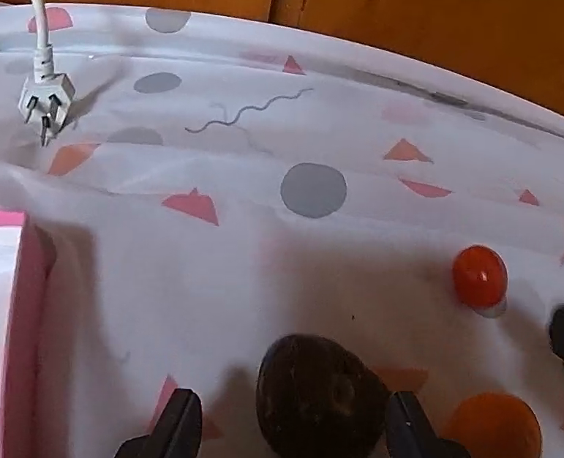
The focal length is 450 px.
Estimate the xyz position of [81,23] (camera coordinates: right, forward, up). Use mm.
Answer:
(-142, 275, 150)

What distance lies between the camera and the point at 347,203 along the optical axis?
216 mm

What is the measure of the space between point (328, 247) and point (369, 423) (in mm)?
91

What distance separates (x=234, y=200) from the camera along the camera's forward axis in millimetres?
210

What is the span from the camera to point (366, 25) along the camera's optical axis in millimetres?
322

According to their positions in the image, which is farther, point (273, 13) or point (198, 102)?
point (273, 13)

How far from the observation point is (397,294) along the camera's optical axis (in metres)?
0.197

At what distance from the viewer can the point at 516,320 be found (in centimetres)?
20.5

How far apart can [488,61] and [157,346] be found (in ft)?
1.087

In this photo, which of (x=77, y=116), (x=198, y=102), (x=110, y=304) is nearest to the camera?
(x=110, y=304)

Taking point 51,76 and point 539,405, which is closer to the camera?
point 539,405

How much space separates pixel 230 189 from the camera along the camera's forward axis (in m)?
0.213

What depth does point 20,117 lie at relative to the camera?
0.760ft

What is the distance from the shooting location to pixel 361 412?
0.134m

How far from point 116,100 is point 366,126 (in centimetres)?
15.7

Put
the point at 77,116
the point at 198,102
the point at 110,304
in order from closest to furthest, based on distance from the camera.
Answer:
the point at 110,304 → the point at 77,116 → the point at 198,102

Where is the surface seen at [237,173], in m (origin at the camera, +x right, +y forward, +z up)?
(-0.022, 0.217, 0.027)

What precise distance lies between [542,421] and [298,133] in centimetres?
20.1

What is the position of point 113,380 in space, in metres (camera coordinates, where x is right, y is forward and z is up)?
(-0.059, 0.142, -0.052)

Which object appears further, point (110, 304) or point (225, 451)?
point (110, 304)

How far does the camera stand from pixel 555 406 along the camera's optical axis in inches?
6.83

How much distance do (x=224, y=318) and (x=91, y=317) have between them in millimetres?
52

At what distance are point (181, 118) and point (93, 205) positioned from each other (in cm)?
8.7
